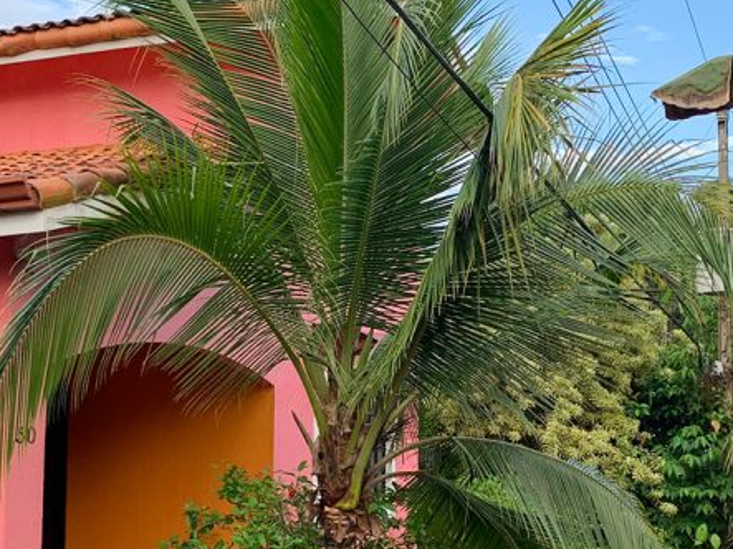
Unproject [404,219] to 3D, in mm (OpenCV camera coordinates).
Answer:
(213, -302, 6896)

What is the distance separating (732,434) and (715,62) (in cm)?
605

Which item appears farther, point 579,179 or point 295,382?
point 295,382

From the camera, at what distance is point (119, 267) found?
6.39 metres

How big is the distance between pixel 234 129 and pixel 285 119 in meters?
0.31

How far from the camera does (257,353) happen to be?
7.68 m

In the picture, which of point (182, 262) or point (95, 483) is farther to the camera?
point (95, 483)

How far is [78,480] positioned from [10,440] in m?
6.72

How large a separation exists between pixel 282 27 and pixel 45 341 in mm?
2211

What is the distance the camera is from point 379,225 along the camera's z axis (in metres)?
6.89

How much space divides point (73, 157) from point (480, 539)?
519 centimetres

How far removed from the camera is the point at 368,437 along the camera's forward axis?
7363 millimetres

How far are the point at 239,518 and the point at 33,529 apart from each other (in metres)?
1.61

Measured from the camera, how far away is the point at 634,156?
6.83 metres

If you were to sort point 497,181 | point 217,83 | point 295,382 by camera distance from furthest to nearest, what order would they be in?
point 295,382, point 217,83, point 497,181

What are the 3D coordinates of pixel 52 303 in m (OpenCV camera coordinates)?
(-1.59, 0.15, 6.22)

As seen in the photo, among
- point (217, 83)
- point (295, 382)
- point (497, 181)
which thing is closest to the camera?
point (497, 181)

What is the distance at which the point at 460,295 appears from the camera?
6815mm

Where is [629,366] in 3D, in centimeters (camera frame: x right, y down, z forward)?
(266, 93, 1230)

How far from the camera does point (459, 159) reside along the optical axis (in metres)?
7.00

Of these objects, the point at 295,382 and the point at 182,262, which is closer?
the point at 182,262

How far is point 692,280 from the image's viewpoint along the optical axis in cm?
815

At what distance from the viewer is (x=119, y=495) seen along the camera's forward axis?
495 inches
